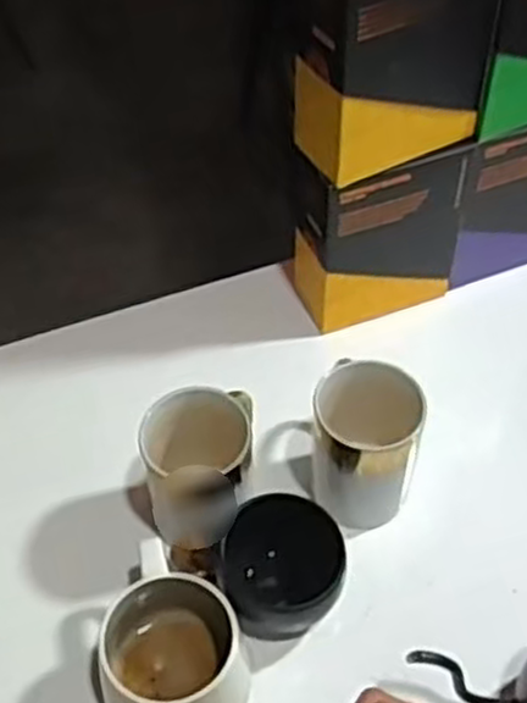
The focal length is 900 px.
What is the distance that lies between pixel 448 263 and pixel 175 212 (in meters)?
1.55

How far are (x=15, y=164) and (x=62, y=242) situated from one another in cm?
28.1

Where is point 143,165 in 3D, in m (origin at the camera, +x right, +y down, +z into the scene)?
(-0.307, -0.476, 2.284)

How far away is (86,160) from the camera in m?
2.33

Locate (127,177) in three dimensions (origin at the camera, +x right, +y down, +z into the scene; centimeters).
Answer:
(-34.9, -44.6, 229.0)

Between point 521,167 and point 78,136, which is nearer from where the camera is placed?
point 521,167

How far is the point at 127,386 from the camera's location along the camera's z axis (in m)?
0.82

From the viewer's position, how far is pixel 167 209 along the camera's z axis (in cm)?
224.2

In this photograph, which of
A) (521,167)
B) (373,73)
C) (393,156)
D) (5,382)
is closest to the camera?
(373,73)

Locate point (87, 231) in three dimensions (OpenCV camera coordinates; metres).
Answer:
(-0.447, -0.305, 2.268)

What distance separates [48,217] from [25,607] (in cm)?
179.6

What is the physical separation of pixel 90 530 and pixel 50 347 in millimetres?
308

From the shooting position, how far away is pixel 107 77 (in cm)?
240.9

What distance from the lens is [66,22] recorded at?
2662mm

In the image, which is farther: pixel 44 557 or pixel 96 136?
pixel 96 136

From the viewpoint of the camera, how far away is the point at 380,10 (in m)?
0.53

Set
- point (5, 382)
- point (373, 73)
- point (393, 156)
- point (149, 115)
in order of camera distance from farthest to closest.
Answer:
point (149, 115) → point (5, 382) → point (393, 156) → point (373, 73)

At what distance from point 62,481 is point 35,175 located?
1798 millimetres

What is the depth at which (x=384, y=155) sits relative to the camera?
2.051 ft

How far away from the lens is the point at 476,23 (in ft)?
1.91

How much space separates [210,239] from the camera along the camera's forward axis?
2207 millimetres

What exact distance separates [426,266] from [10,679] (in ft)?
1.45

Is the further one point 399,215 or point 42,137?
point 42,137
